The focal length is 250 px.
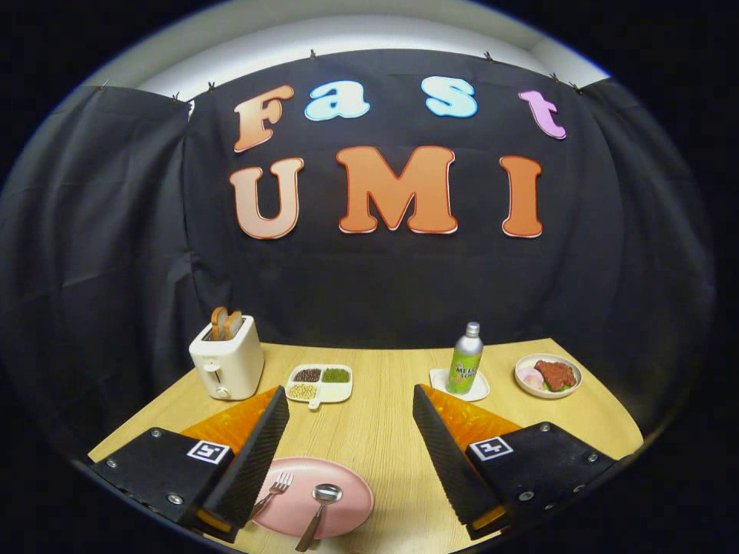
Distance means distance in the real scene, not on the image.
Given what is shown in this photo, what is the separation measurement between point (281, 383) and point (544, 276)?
2.828 feet

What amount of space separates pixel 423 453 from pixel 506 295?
1.942ft

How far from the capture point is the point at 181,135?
0.704 metres

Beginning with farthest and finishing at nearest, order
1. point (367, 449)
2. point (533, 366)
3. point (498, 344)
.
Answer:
1. point (498, 344)
2. point (533, 366)
3. point (367, 449)

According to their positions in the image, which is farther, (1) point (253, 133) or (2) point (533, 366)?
(1) point (253, 133)

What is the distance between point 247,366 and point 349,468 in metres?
0.326

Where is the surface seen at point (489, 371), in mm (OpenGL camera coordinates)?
(323, -280, -572)

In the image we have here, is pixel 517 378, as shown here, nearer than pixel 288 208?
Yes

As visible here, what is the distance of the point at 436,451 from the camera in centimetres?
8.8

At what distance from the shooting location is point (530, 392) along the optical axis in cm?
42.9

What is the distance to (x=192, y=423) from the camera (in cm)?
33.4

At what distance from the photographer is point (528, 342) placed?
27.67 inches

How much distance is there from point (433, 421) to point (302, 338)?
2.704ft

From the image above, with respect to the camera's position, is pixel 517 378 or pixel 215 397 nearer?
pixel 215 397

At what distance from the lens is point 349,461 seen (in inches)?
11.94

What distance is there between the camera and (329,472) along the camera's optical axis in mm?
263

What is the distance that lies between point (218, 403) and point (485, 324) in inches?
31.68

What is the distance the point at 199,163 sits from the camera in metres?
0.745

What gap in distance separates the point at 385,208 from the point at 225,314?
0.532 m

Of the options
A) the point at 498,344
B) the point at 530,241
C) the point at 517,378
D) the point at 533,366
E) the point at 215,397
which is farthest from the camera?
the point at 498,344

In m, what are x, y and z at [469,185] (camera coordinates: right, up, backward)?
(0.294, 0.303, -0.646)

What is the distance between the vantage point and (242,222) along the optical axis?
2.535ft

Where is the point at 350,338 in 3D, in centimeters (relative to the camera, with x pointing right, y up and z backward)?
(-6.2, -24.0, -82.6)
